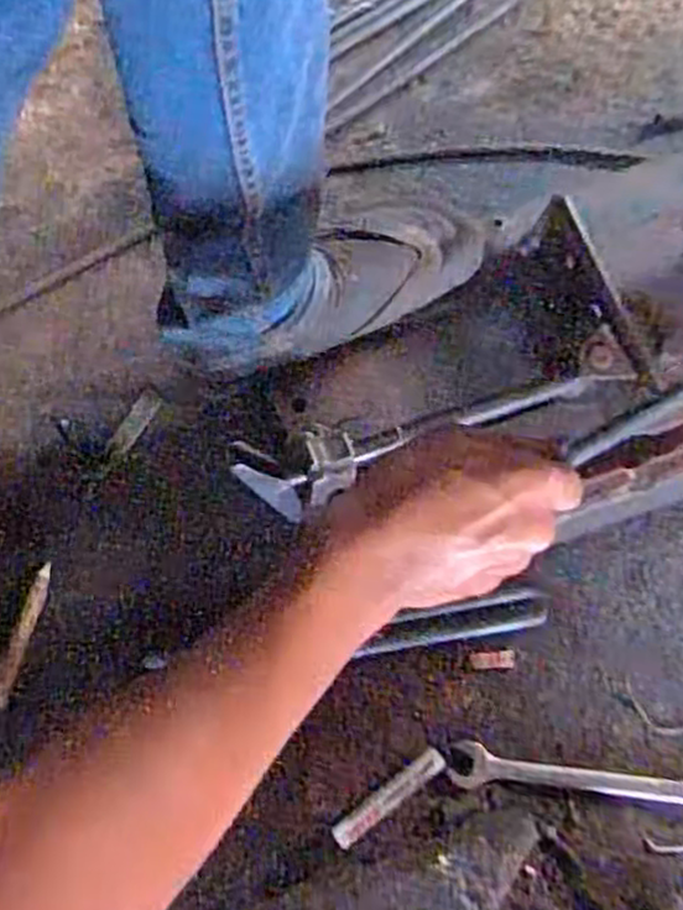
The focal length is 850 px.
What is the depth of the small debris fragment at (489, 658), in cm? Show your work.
Opposite edges: (468, 662), (516, 659)
Physical size ≈ 3.7 cm
Size in pixels = √((516 − 468)² + (662 − 659)²) = 48 px
Distance from the camera = focal length × physical size ÷ size in pixels = 850 × 3.7 ÷ 48 = 65.5 cm
